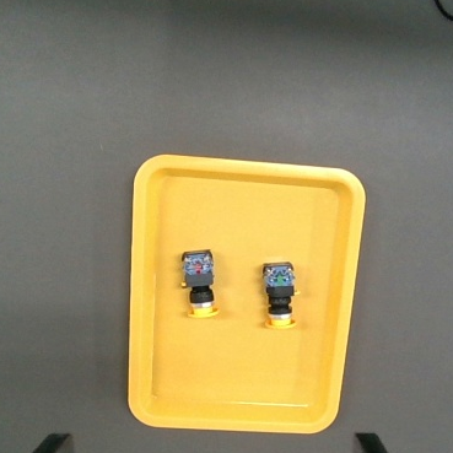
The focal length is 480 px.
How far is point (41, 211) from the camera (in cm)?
56.6
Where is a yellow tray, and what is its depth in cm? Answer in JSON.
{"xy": [225, 372], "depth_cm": 61.8}
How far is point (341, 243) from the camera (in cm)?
57.5
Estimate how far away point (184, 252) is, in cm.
57.7
